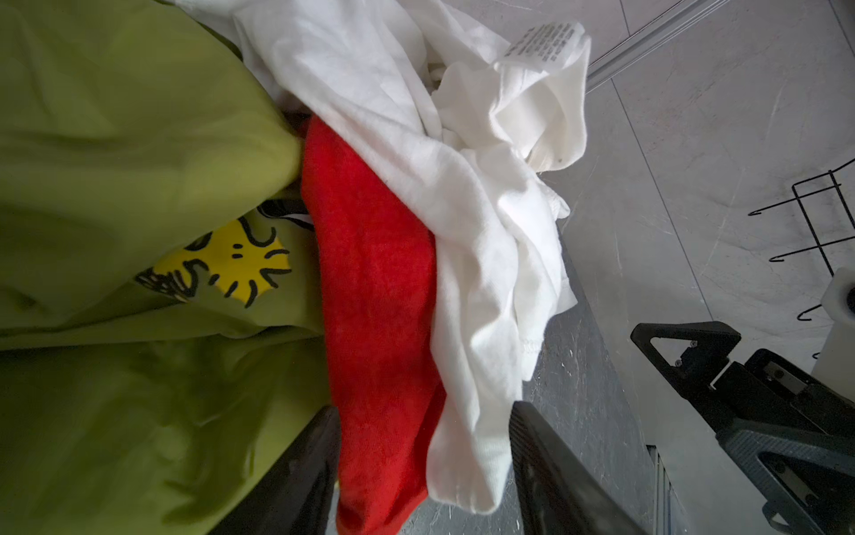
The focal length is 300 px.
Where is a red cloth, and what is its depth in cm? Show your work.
Pixel: (375, 242)
Edges: (325, 329), (431, 317)
Size in pixels = sqrt((431 - 325)^2 + (329 - 317)^2) = 107 px
Actual size: about 3.9 cm
Distance = focal length * actual size / size in pixels = 300 * 3.9 / 107 = 10.9 cm
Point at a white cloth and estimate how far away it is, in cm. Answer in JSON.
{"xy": [307, 56], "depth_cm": 11.3}
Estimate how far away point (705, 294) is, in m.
0.561
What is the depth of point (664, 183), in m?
0.567
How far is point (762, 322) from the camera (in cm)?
52.0
